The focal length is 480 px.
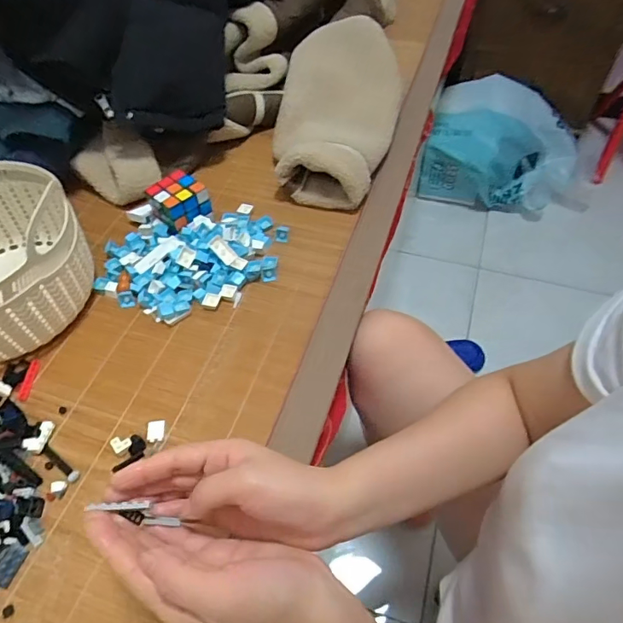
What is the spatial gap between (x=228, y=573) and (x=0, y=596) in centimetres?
26.5

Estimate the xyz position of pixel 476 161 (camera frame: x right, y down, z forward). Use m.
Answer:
(0.457, -0.415, 1.328)

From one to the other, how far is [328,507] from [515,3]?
4.913 ft

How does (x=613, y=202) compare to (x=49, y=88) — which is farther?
(x=613, y=202)

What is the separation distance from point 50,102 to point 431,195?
1.036 m

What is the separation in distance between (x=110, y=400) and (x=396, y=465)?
32.4cm

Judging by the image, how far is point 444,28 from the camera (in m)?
1.115

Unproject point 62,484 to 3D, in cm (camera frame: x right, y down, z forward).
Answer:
(-23.5, 16.3, 45.3)

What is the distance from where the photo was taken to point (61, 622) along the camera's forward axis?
0.391m

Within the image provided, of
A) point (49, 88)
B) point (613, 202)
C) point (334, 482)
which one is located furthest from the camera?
point (613, 202)

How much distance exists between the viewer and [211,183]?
72.3 cm

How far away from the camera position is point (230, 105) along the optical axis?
774 millimetres

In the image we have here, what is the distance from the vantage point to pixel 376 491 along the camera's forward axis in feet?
1.077

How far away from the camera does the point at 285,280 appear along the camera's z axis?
0.610m

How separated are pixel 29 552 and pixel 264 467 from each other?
26.3 cm

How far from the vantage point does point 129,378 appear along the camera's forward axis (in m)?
0.528

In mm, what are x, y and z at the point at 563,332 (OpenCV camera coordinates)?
(673, 56, 1280)

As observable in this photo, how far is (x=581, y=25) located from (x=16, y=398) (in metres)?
1.769

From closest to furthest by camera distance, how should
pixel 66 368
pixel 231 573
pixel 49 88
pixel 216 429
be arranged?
pixel 231 573 < pixel 216 429 < pixel 66 368 < pixel 49 88

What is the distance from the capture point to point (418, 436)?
0.368 m

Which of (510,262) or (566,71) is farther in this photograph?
(566,71)

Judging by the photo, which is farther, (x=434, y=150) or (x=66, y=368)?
(x=434, y=150)

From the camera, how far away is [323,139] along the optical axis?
68.7cm
